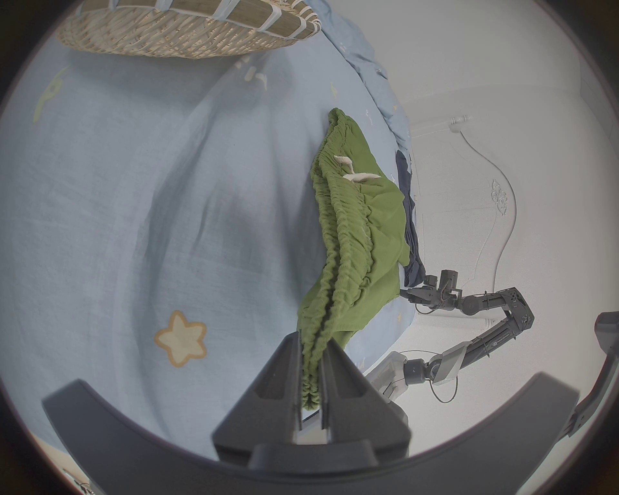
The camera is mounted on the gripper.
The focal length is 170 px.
<question>What's the depth to the point at (222, 276)? Answer in meters. A rough figure will do. Digits only.</question>
<answer>0.11</answer>
<question>Tell me which of the point at (410, 106) and the point at (257, 329) is more distant from the lens.</question>
<answer>point at (410, 106)</answer>
<question>How far is the point at (228, 199) from me, looking through this camera? Answer in meters. A rough figure will do. Digits only.</question>
<answer>0.12</answer>
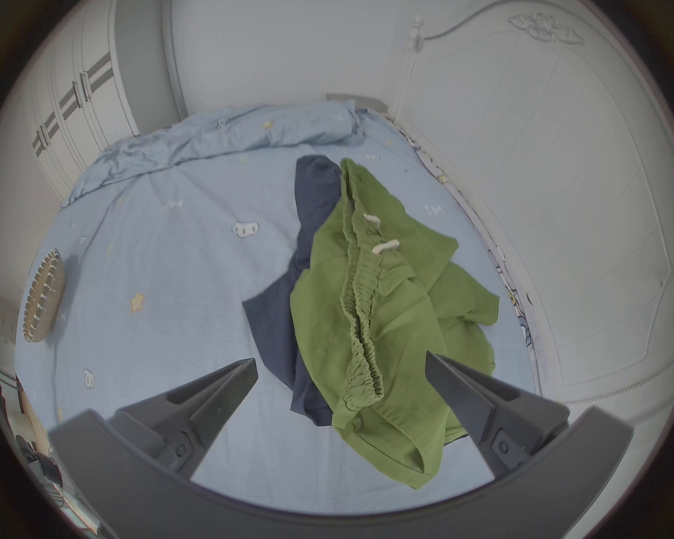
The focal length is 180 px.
<question>What's the depth to the point at (311, 183)? Answer in meters. A rough figure will do. Digits only.</question>
<answer>0.34</answer>
<question>Tell me which of the point at (295, 110) and the point at (302, 311) is more distant from the lens.</question>
<answer>point at (295, 110)</answer>
<question>How far is the point at (232, 255) from me, looking through this camera? Answer in meters. A rough figure will do. Digits only.</question>
<answer>0.27</answer>
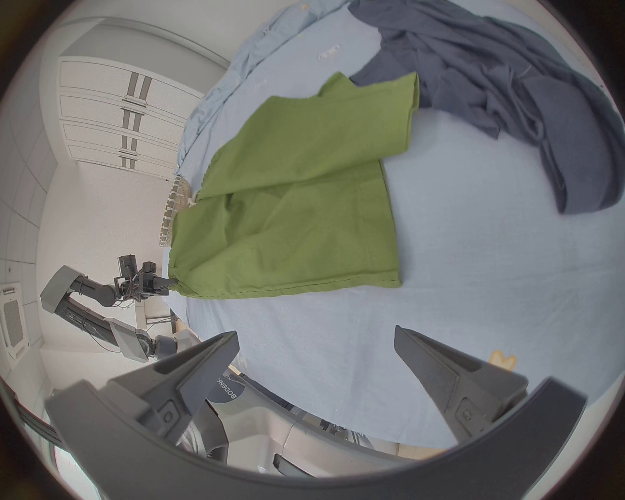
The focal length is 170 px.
<question>What's the depth to the point at (375, 213)? Answer in meters. A rough figure will do. Digits only.</question>
<answer>0.13</answer>
<question>Tell me which of the point at (445, 166) and the point at (256, 392) is more distant from the lens.</question>
<answer>point at (256, 392)</answer>
<question>How far is the point at (299, 183) from me, looking through this camera? Answer in meters. A rough figure will do. Digits only.</question>
<answer>0.19</answer>
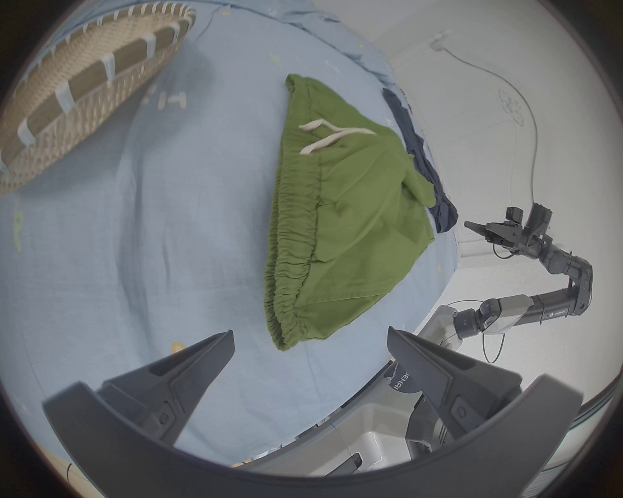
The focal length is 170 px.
<question>What's the depth to the point at (371, 244)? Answer in meters. A rough figure will do. Digits only.</question>
<answer>0.21</answer>
<question>Tell me which of the point at (295, 357) and the point at (369, 295) is more distant from the lens.</question>
<answer>point at (369, 295)</answer>
<question>How far is the point at (253, 210) from me, looking through this camera? Answer in meters. A rough figure will do. Digits only.</question>
<answer>0.15</answer>
